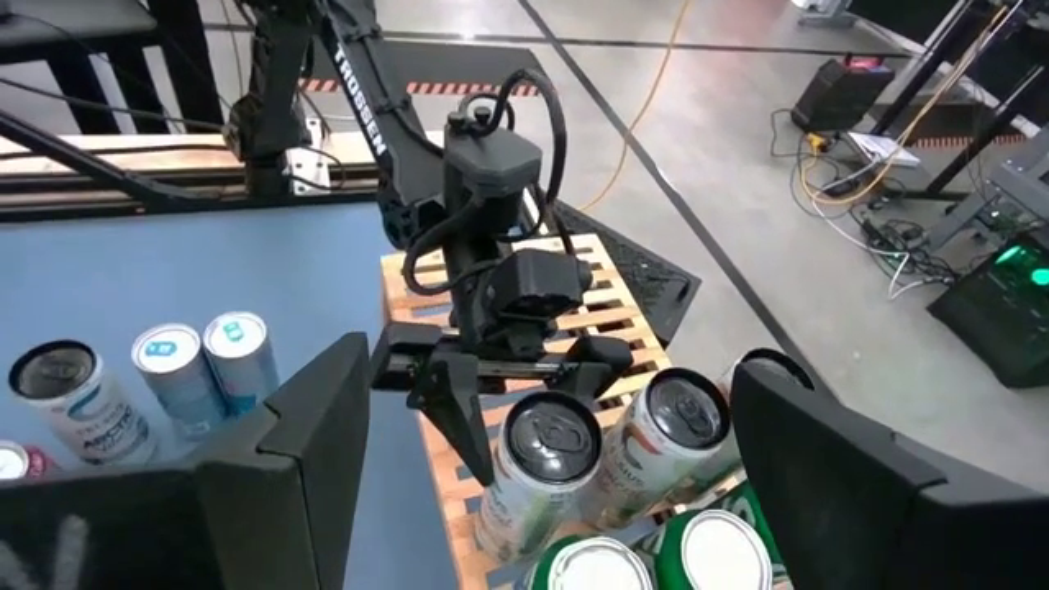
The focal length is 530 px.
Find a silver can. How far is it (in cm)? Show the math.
Location: (169, 359)
Endpoints: (156, 395), (207, 363)
Span in pixels = sqrt((207 - 156)^2 + (395 - 363)^2) = 60 px
Physical span: about 5.1 cm
Distance = focal length * physical span / span in pixels = 530 * 5.1 / 60 = 45.0 cm
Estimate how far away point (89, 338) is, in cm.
58.6
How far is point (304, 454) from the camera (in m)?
0.066
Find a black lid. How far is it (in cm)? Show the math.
Location: (551, 425)
Endpoints: (507, 437), (599, 437)
Span in pixels = 599 - 507 = 92 px
Physical span: about 5.5 cm
Distance = focal length * physical span / span in pixels = 530 * 5.5 / 92 = 31.7 cm
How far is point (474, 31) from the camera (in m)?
3.108
